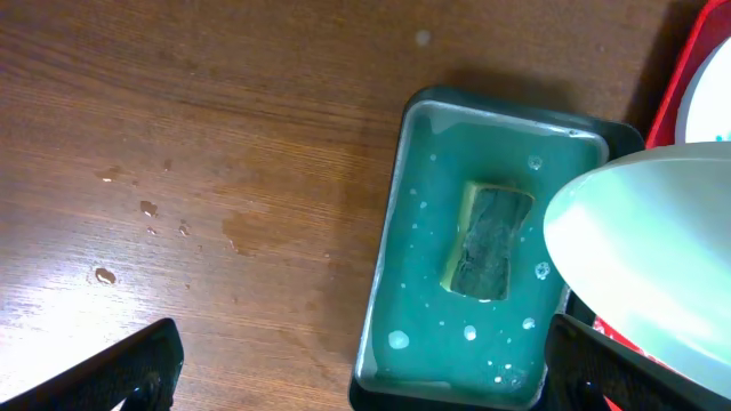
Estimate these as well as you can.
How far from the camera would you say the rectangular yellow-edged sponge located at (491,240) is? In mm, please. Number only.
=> 296
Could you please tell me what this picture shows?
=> A dark tray of greenish liquid with a small sponge-like block in it sits on a wet wooden surface, beside a pale, smooth, curved object.
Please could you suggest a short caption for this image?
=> Sponge-like block in a tray of liquid
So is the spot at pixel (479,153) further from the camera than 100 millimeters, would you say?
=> yes
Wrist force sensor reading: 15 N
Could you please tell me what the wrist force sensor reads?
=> The wrist force sensor reads 15 N.
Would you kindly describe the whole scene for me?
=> A brown wooden surface with scattered water drops holds a dark rectangular tray of bubbly, greenish liquid, in which a small dark-topped block with pale yellowish sides is sitting. A pale, smooth, curved object overlaps the right side of the tray, with something red and white behind it. Two dark gripper fingers reach in from the bottom of the view.
